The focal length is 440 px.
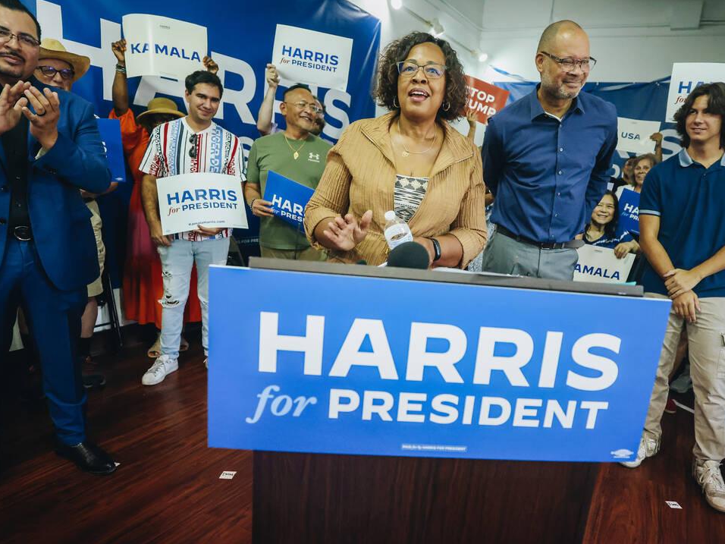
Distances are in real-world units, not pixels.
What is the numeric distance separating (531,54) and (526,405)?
7.39m

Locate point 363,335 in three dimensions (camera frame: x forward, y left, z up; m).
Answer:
(0.75, 0.00, -0.11)

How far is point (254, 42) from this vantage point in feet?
12.2

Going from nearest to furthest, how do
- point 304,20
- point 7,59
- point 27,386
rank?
1. point 7,59
2. point 27,386
3. point 304,20

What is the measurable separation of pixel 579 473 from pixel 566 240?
1.26 m

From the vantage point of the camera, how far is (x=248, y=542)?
5.38ft

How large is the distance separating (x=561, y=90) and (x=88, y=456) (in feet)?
8.35

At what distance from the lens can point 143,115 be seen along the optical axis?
301 cm

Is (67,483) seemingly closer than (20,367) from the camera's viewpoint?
Yes

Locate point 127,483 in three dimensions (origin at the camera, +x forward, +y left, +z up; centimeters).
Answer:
(193, 99, -89)

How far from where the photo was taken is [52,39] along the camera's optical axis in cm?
264

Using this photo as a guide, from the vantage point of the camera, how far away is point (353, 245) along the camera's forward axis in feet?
3.69

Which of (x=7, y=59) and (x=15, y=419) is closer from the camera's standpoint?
(x=7, y=59)

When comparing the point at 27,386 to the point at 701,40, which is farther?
the point at 701,40

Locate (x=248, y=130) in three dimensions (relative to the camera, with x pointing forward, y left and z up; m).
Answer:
(3.82, 0.97, 1.22)

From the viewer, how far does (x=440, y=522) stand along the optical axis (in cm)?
85

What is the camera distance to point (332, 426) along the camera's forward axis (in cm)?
79

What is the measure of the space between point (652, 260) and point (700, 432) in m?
0.87

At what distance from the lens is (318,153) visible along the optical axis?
3.07 meters

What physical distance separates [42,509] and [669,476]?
9.25 ft

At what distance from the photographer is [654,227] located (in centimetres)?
207

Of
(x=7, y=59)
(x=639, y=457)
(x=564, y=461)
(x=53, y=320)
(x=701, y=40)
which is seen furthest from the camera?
(x=701, y=40)

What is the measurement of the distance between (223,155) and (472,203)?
1859 millimetres
